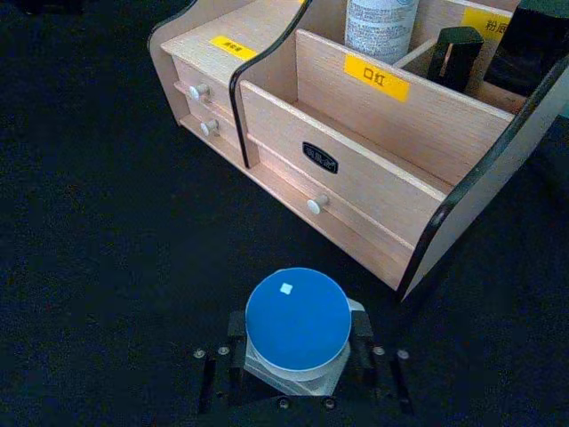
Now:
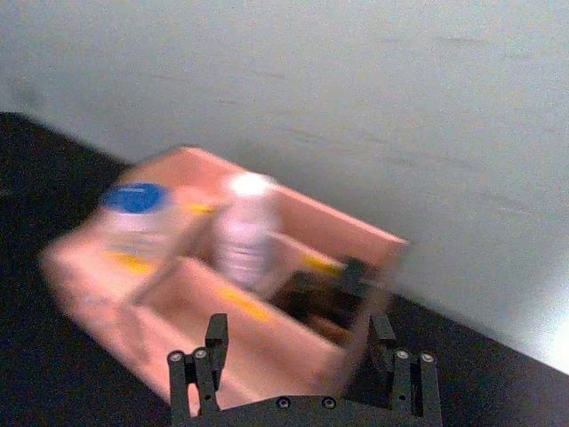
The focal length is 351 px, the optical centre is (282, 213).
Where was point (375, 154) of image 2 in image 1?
out of view
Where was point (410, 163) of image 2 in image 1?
out of view
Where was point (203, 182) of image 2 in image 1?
out of view
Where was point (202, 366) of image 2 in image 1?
on the gripper
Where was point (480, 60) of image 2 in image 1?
out of view
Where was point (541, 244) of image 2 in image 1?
out of view
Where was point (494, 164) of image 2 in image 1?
out of view
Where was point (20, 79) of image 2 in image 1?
out of view
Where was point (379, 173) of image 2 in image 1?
out of view
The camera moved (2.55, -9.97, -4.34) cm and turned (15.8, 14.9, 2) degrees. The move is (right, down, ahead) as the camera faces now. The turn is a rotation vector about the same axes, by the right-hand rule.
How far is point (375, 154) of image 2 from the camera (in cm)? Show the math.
In image 1: out of view, so can't triangulate
Depth by eye ≈ 38.3 cm
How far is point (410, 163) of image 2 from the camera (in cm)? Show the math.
In image 1: out of view, so can't triangulate
Depth by eye ≈ 36.7 cm
